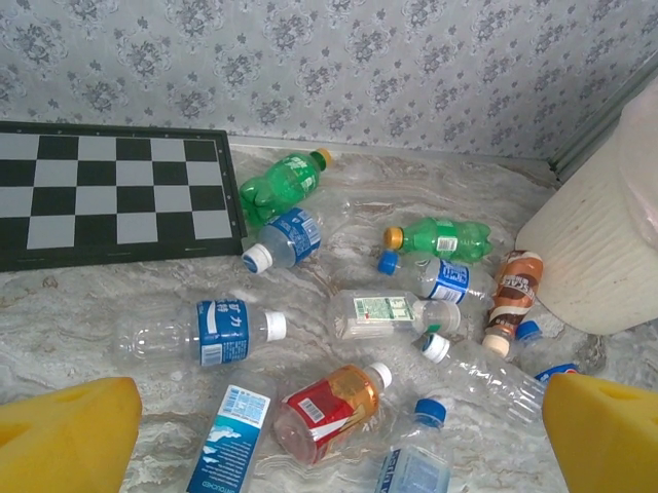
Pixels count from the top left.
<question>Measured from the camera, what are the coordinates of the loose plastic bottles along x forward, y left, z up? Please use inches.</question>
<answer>17.8, -2.3, -2.9</answer>
